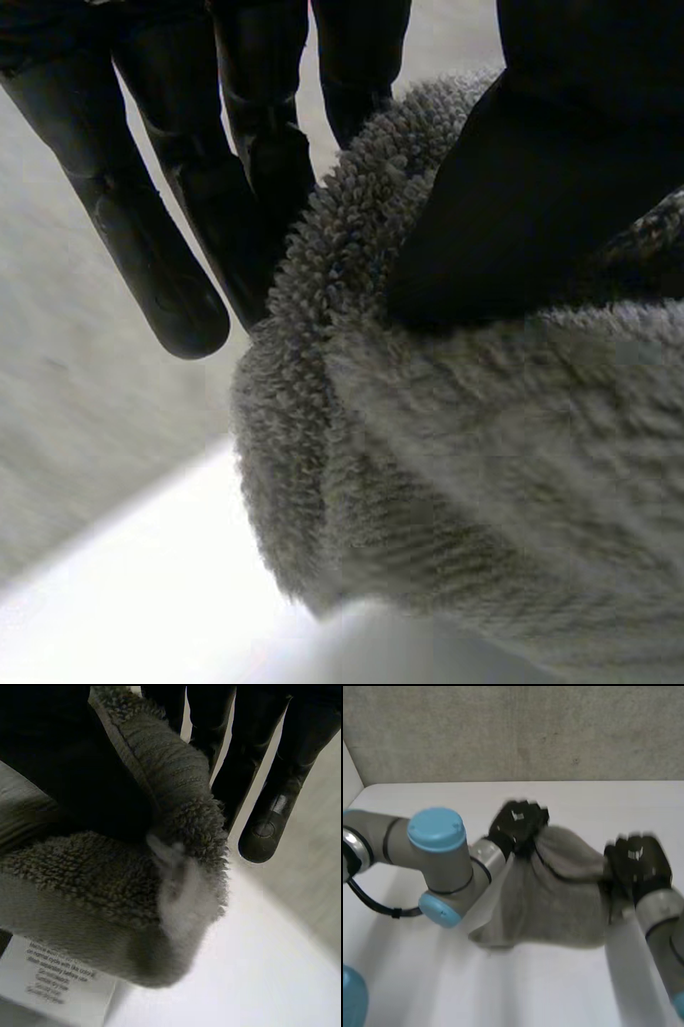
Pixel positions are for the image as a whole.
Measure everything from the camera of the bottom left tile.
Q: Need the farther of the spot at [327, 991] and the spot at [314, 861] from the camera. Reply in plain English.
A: Of the spot at [327, 991] and the spot at [314, 861], the more distant from the viewpoint is the spot at [314, 861].
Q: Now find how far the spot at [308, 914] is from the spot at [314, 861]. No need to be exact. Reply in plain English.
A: The spot at [314, 861] and the spot at [308, 914] are 131 mm apart.
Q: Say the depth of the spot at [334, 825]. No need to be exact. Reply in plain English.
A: The camera is separated from the spot at [334, 825] by 607 mm.
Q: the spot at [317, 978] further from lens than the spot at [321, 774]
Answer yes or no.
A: no
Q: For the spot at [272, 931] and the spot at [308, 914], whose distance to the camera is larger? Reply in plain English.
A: Of the spot at [272, 931] and the spot at [308, 914], the more distant from the viewpoint is the spot at [308, 914].
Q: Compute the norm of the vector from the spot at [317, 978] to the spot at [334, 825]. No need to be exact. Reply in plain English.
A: A straight line from the spot at [317, 978] to the spot at [334, 825] would be 324 mm long.
